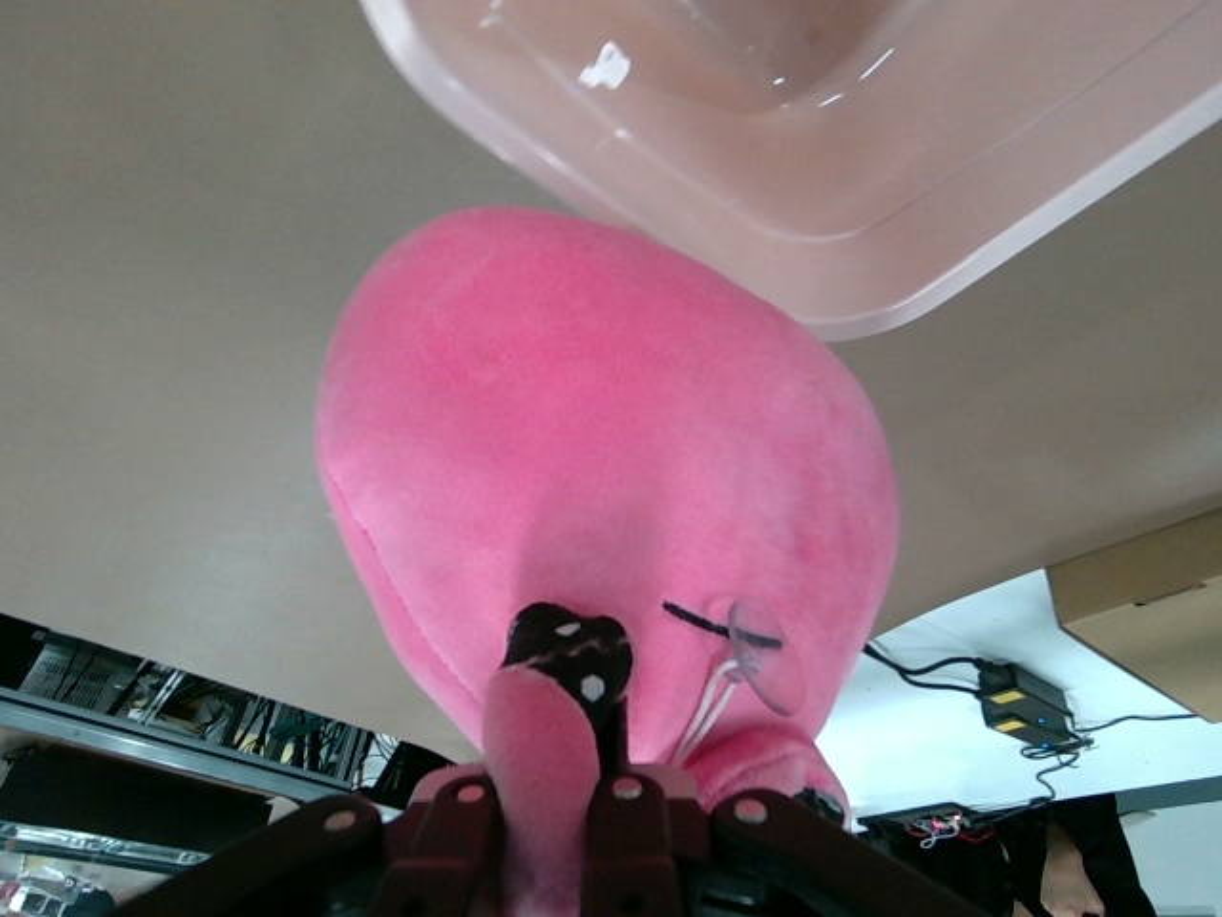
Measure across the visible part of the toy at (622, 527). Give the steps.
True span: about 15.1 cm
Opposite edges: (377, 612), (883, 437)
Span in the image = sqrt((883 - 377)^2 + (612 - 437)^2) = 535 px
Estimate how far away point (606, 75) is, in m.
0.285
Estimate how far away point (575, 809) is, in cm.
10.7
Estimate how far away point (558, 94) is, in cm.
25.8
